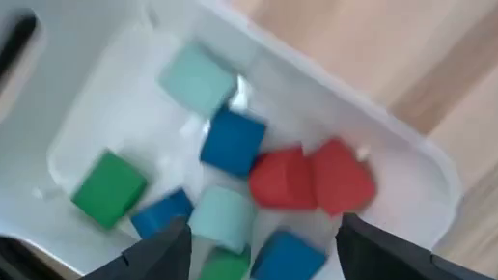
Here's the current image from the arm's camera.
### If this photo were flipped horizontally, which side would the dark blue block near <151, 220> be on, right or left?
right

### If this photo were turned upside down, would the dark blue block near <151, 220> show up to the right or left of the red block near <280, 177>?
right

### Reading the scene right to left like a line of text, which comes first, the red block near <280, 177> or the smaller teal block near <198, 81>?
the red block

